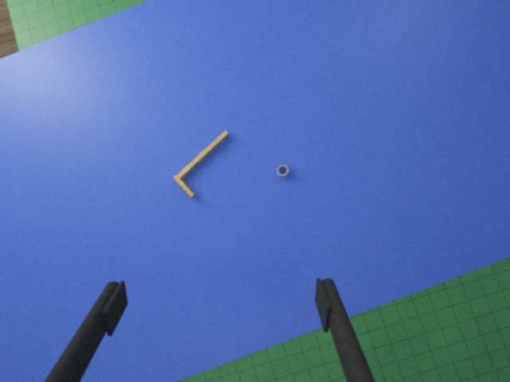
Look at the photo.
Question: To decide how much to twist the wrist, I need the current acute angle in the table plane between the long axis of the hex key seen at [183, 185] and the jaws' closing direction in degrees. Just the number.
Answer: 43

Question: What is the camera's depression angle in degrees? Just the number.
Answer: 84

